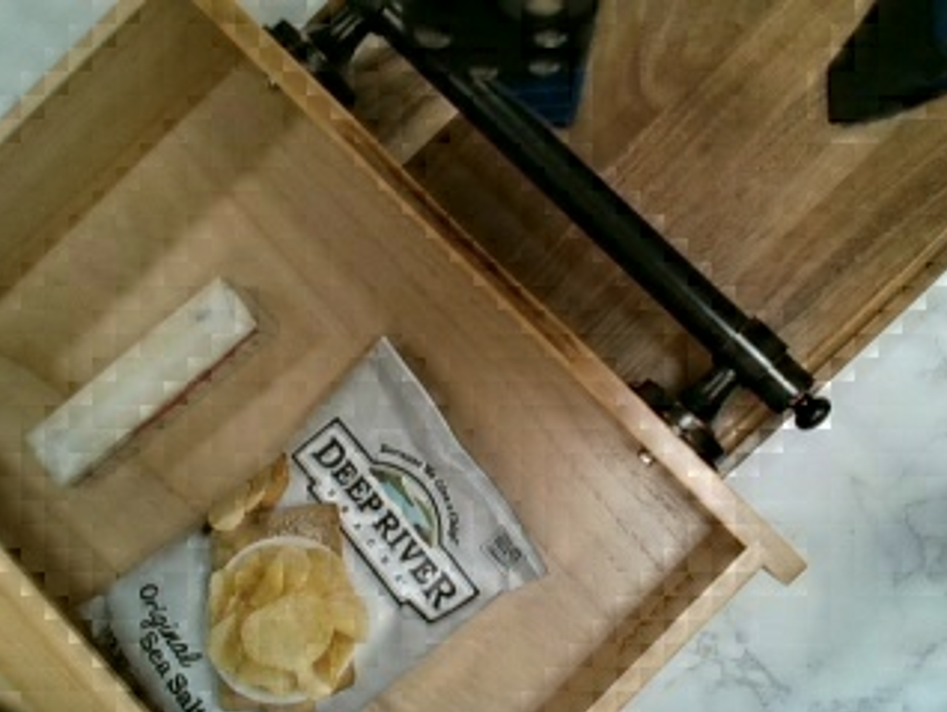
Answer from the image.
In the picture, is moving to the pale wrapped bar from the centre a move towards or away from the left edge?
towards
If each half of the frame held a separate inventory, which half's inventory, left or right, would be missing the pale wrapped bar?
right
